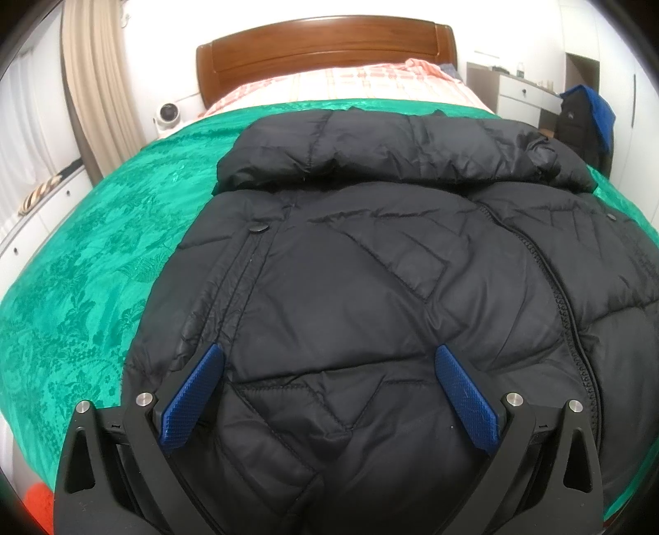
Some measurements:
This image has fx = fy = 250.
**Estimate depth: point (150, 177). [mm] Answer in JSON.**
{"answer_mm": 411}

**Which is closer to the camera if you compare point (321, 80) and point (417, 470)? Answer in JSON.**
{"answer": "point (417, 470)"}

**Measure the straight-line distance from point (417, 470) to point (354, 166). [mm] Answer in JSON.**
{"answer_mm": 228}

